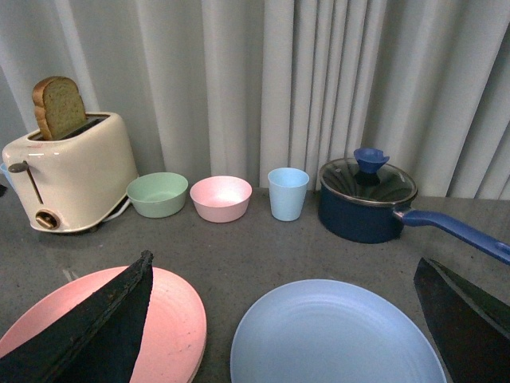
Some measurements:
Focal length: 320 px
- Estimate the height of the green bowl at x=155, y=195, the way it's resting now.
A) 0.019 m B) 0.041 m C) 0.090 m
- B
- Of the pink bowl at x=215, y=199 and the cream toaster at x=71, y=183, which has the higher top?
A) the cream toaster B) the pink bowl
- A
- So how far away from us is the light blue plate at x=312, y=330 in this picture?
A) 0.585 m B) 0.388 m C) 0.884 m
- B
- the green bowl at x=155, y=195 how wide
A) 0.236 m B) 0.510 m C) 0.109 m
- C
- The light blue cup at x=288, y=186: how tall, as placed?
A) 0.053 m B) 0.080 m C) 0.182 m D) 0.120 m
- B
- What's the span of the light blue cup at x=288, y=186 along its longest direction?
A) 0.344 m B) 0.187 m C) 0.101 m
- C
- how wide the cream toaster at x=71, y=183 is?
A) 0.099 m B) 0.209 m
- B
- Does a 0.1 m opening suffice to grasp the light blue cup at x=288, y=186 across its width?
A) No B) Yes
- B
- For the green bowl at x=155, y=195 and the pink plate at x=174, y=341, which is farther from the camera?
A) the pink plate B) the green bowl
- B
